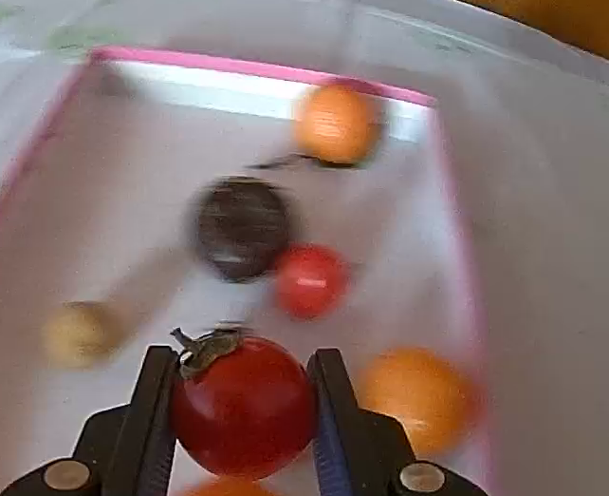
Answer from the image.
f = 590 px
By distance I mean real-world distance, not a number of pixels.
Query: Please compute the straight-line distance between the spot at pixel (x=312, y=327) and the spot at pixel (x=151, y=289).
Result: 2.6 in
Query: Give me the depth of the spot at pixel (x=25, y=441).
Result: 6.9 in
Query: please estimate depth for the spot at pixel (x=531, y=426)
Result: 8.6 in
